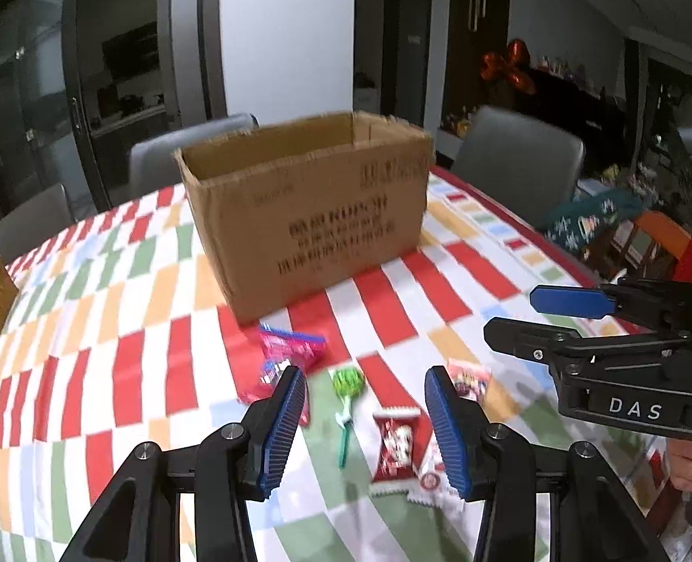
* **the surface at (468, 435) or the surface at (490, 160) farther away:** The surface at (490, 160).
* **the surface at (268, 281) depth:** 27.4 cm.
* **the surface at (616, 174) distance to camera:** 144.1 cm.
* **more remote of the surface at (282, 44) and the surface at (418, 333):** The surface at (282, 44).
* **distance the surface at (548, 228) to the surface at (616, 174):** 175.7 cm.
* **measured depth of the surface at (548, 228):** 60.4 cm.
